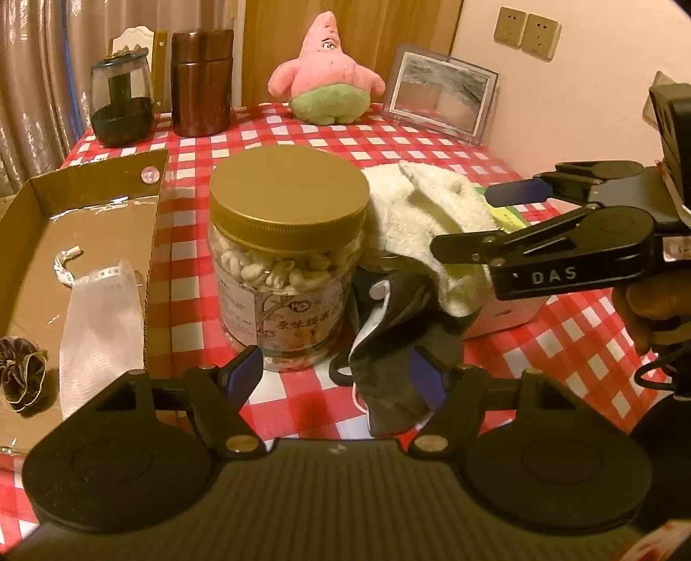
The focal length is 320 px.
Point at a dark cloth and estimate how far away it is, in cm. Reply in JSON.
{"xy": [397, 345], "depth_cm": 22.7}
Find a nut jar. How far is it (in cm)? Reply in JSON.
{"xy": [286, 258], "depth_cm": 16.4}
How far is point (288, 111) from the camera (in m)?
0.589
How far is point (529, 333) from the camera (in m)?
0.277
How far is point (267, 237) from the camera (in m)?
0.150
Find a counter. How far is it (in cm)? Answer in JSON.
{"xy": [432, 143], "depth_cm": 57.2}
